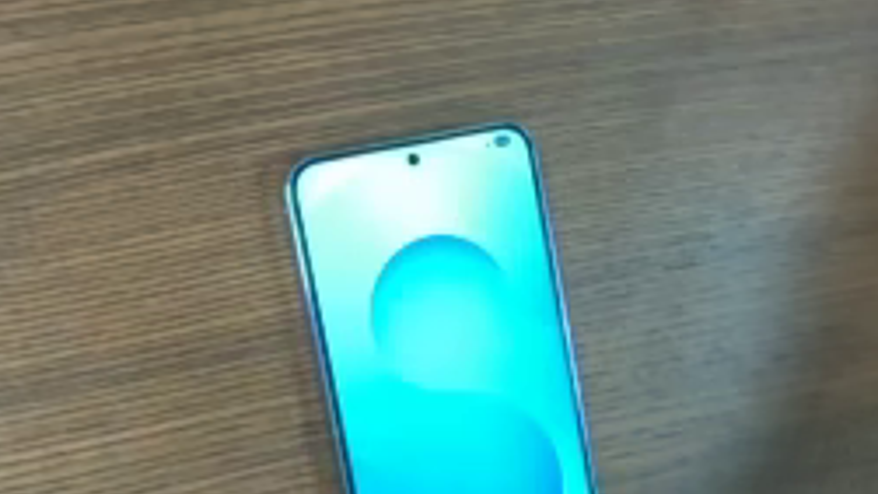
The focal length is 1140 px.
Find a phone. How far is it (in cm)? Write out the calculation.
Position in the image: (418, 211)
Opposite edges: (336, 431), (573, 384)
Apparent size = sqrt((573 - 336)^2 + (431 - 384)^2) = 242 px
Actual size ≈ 6.8 cm
Distance = focal length * actual size / apparent size = 1140 * 6.8 / 242 = 32.0 cm
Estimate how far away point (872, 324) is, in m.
0.35
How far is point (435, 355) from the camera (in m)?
0.30
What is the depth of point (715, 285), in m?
0.34
